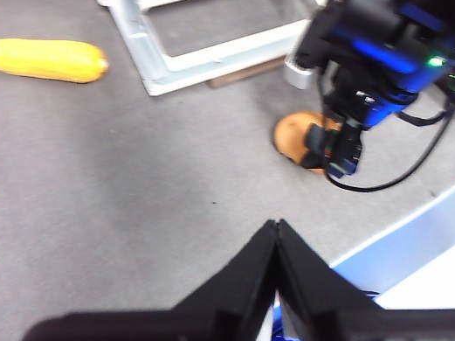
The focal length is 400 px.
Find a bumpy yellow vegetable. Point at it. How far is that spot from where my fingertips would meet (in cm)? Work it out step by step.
Where the fingertips would meet: at (278, 248), depth ≈ 12.3 cm
Bumpy yellow vegetable: at (51, 59), depth ≈ 43.8 cm
Ahead = object depth - fingertip depth = 43.8 - 12.3 = 31.5 cm
Right of the fingertips ≈ -24.7 cm
Down from the fingertips ≈ -13.2 cm
Distance = √(ahead² + right² + down²) = √(31.5² + (-24.7)² + (-13.2)²) = 42.1 cm
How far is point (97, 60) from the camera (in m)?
0.454
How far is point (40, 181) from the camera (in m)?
0.416
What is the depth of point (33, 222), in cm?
39.8
